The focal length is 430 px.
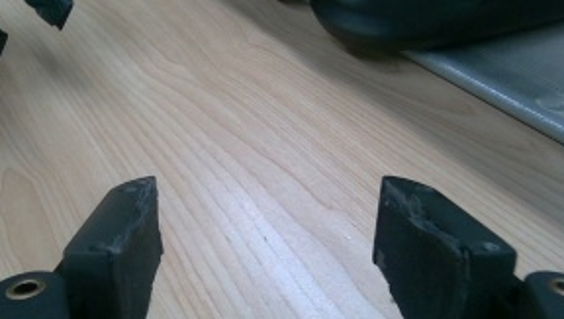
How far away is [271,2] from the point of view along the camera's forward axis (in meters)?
0.327

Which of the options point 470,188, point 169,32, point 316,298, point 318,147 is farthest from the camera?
point 169,32

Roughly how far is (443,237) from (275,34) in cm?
24.7

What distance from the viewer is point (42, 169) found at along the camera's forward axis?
0.787 ft

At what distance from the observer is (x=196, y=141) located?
0.242 m

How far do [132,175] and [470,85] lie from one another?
19.0cm

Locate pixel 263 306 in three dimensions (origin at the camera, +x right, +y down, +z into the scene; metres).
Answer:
(-0.008, 0.062, 0.176)

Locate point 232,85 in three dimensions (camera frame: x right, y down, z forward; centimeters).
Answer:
(-3.2, -4.7, 27.1)

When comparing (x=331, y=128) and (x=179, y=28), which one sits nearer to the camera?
(x=331, y=128)

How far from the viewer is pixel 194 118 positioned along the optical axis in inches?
10.02

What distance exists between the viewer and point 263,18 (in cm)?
31.6

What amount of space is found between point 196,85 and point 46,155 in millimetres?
104

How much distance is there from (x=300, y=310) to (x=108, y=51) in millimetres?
241

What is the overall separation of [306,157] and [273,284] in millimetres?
73

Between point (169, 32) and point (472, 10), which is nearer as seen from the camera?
point (472, 10)

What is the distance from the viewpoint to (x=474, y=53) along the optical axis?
0.844ft

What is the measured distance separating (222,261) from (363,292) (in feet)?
0.206

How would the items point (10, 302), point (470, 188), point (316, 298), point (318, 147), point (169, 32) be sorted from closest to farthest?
point (10, 302) → point (316, 298) → point (470, 188) → point (318, 147) → point (169, 32)

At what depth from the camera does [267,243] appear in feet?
0.640

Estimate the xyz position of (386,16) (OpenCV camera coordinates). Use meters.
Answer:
(0.054, -0.074, 0.235)

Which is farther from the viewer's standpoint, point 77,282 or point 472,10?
point 472,10

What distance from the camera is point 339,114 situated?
24.5 cm

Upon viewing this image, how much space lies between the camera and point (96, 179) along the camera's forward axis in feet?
0.759
